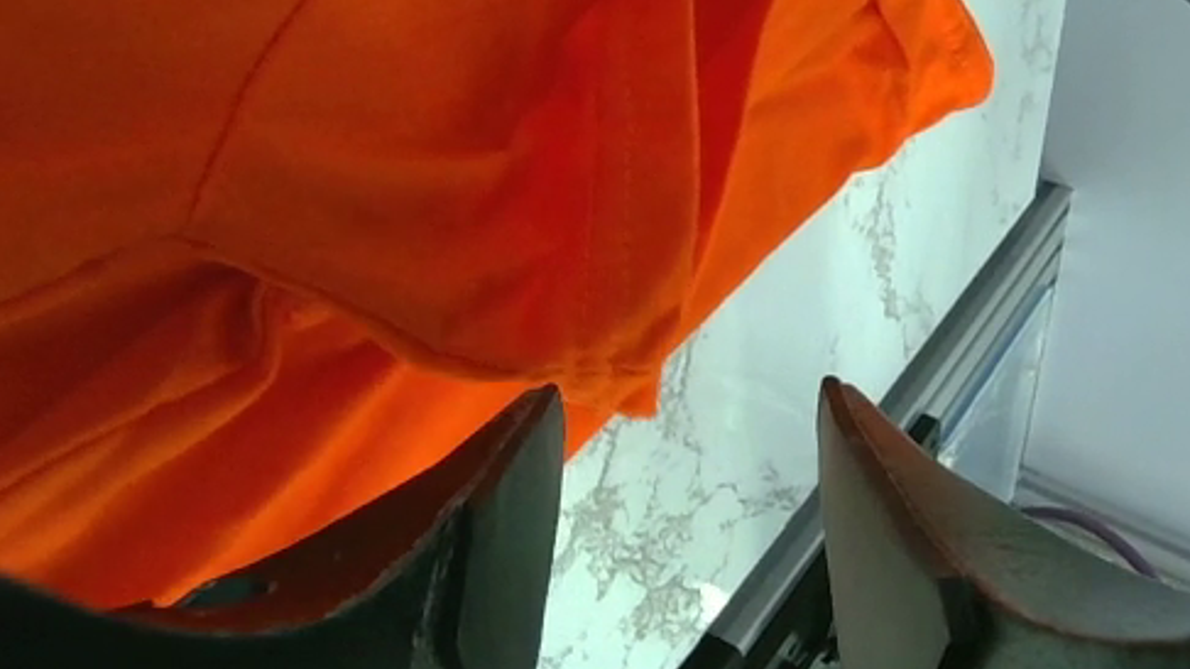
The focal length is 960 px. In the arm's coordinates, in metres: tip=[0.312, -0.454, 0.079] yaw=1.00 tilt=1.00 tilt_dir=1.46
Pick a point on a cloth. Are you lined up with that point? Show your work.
Cloth: at (378, 57)
Where the gripper would land if lowered straight down: (548, 351)
Gap right in the picture ≈ -0.011 m
Gap up in the picture ≈ 0.050 m
Picture right, in the arm's axes = (cos(yaw), sin(yaw)) = (cos(1.00), sin(1.00)) = (0.540, 0.841)
Picture up, in the arm's axes = (-sin(yaw), cos(yaw)) = (-0.841, 0.540)
Move = gap right × picture right + gap up × picture up = -0.011 × (0.540, 0.841) + 0.050 × (-0.841, 0.540) = (-0.048, 0.018) m
Goal = tip + move = (0.312, -0.454) + (-0.048, 0.018) = (0.264, -0.436) m
Length of the move = √((-0.048)² + 0.018²) = 0.051 m
Lined up (within 0.02 m)? 0.051 ≥ 0.02, so no
